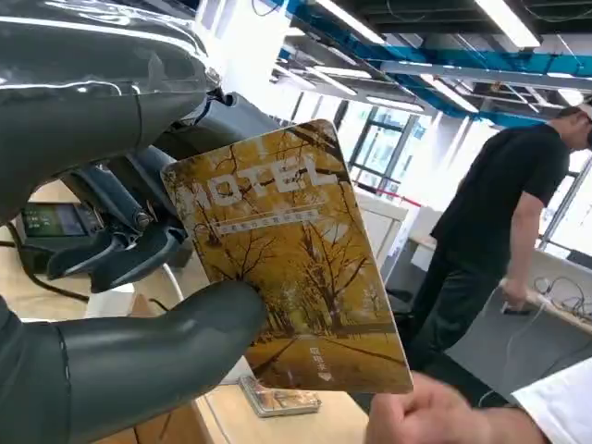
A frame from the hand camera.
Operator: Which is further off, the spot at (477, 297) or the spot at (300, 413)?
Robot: spot at (477, 297)
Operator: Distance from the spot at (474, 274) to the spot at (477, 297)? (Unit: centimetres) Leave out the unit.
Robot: 11
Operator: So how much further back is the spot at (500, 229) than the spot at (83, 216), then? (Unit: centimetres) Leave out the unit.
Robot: 115
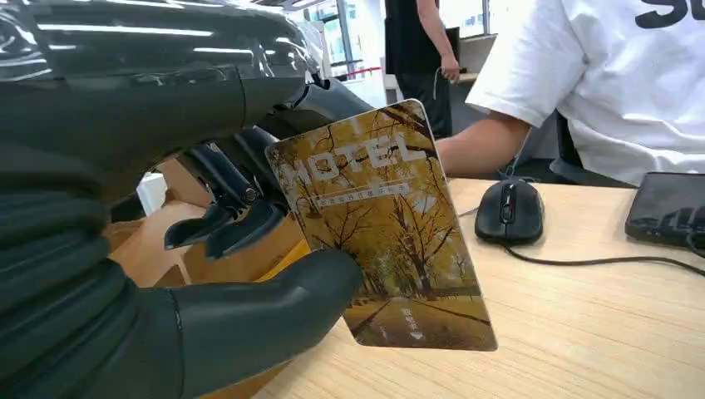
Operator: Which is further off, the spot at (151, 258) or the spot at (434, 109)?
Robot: spot at (434, 109)
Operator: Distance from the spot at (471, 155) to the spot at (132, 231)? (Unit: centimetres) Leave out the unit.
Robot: 52
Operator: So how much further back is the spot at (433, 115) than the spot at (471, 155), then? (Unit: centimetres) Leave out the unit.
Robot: 138
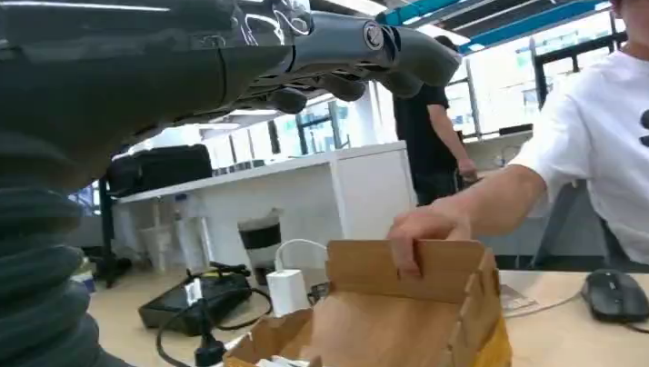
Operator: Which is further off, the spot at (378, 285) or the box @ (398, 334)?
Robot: spot at (378, 285)
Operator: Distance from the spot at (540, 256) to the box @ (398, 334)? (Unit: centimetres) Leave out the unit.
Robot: 292
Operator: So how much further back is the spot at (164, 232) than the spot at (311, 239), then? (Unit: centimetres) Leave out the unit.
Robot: 32
